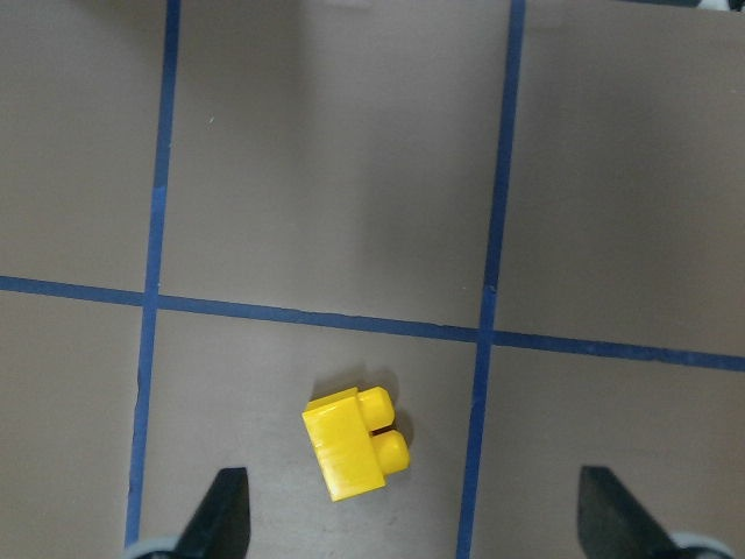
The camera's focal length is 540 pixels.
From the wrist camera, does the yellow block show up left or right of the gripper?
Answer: Left
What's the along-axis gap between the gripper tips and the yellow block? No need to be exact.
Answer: 184 mm
